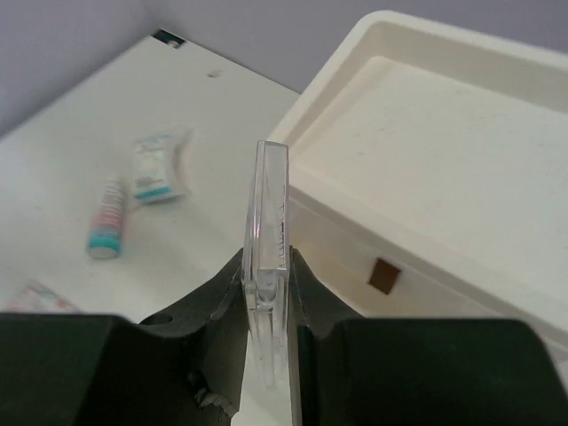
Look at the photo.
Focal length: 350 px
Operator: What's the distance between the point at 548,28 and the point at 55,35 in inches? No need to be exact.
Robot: 35
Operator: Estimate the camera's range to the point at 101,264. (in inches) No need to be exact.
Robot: 22
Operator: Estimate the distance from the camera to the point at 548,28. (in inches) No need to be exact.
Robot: 13
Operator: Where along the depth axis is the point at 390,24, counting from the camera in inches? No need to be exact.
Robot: 13
